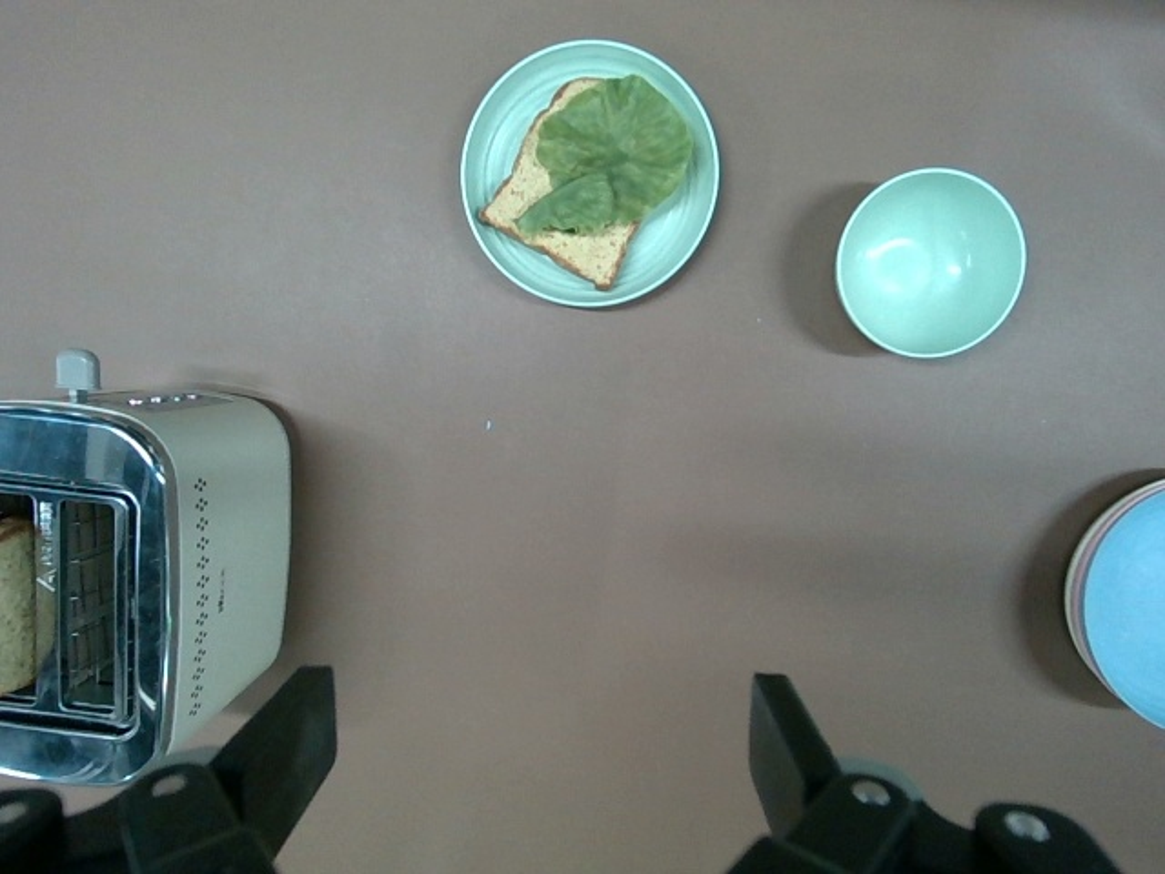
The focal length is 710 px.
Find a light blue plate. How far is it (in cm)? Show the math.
Pixel: (674, 228)
Opposite edges: (589, 40), (589, 306)
Size in the image = 306 - 40 = 266 px
True size ≈ 20.3 cm
Distance = focal length × true size / size in the image = 710 × 20.3 / 266 = 54.2 cm
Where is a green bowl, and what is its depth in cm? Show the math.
Pixel: (932, 254)
Opposite edges: (918, 355), (944, 168)
Size in the image = √((944 - 918)² + (355 - 168)²) = 189 px
True size ≈ 13.7 cm
Distance = focal length × true size / size in the image = 710 × 13.7 / 189 = 51.5 cm
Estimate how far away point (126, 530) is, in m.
0.433
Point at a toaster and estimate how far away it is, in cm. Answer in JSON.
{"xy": [148, 499], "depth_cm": 43.0}
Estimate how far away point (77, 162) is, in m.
0.585
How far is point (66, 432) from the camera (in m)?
0.426
